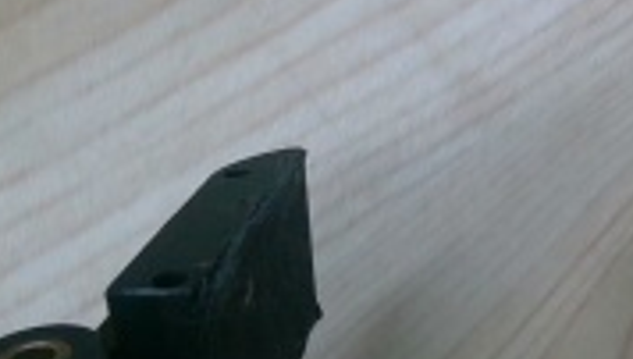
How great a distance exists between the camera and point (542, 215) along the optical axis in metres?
0.13

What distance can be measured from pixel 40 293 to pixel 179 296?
74mm

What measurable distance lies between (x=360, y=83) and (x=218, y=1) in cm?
3.3

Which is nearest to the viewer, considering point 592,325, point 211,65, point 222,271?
point 222,271

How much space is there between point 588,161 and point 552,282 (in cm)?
2.2

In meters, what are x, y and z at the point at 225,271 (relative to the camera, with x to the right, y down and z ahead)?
(-0.009, 0.009, 0.082)

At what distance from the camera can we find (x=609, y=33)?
0.14m

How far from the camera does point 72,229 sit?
146mm

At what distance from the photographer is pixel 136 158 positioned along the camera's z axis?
148 mm

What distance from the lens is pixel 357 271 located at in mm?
131

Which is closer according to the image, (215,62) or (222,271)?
(222,271)

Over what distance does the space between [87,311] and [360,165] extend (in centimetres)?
5.2

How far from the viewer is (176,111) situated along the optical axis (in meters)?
0.15

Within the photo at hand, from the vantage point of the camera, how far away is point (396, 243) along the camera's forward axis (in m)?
0.13

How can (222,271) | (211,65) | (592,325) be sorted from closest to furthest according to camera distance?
(222,271), (592,325), (211,65)

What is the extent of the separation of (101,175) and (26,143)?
0.02 m

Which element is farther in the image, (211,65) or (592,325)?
(211,65)

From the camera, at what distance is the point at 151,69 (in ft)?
0.51

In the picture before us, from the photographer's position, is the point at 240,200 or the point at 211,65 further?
the point at 211,65

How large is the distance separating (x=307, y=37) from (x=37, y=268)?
2.44 inches

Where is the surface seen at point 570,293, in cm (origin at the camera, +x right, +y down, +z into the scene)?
(4.1, 1.9, 12.1)

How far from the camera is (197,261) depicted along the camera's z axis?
0.08 m

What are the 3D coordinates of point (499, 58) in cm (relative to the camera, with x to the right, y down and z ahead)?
(3.3, -2.2, 13.8)
